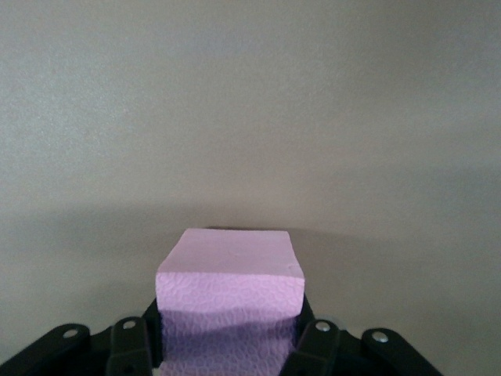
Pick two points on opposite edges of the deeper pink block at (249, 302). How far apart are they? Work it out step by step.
True span ≈ 5.6 cm
Edge pixels: (157, 302), (301, 302)
Span in the image = 301 - 157 = 144 px
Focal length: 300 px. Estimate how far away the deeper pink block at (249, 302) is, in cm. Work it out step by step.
Distance = focal length * true span / span in the image = 300 * 5.6 / 144 = 11.7 cm
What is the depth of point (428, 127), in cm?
17.8
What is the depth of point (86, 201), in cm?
18.9
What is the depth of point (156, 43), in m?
0.173
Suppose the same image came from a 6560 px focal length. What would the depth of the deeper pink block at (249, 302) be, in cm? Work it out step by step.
Distance = focal length * true span / span in the image = 6560 * 5.6 / 144 = 255.1 cm
